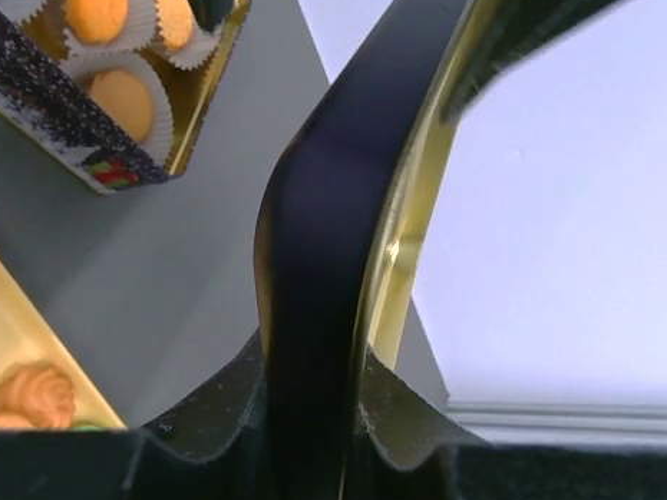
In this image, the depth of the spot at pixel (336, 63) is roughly 23.2 inches.
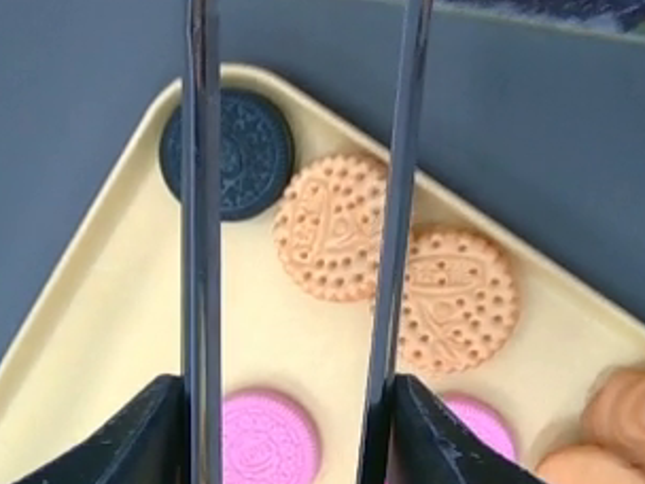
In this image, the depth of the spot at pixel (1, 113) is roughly 12.3 inches.
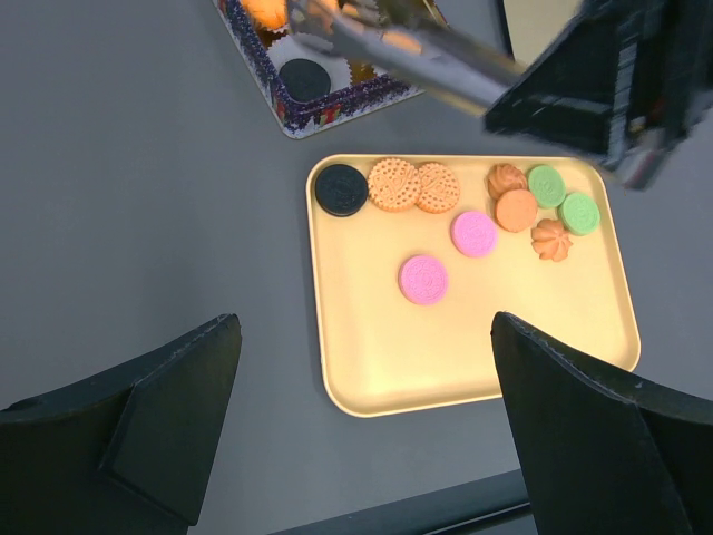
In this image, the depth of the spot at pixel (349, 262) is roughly 14.7 inches.
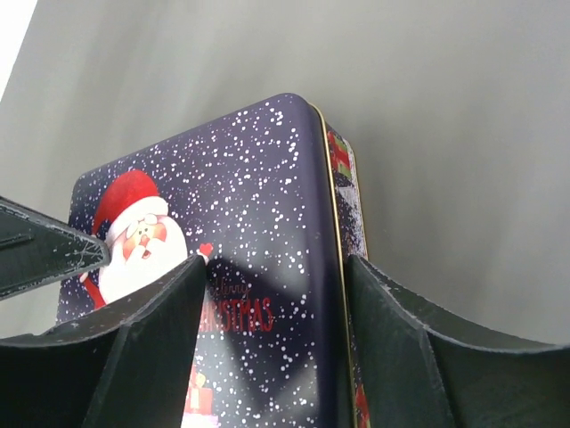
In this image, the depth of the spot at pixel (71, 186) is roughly 13.5 inches.
